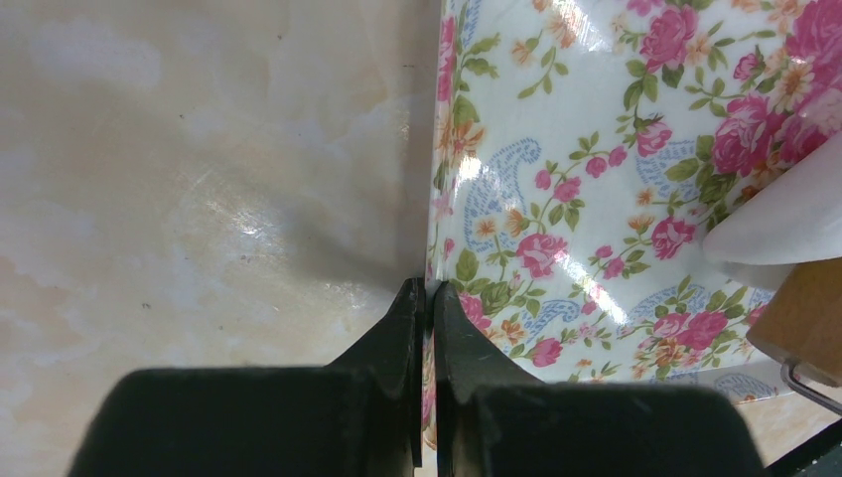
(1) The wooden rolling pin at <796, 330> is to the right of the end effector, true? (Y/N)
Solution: Y.
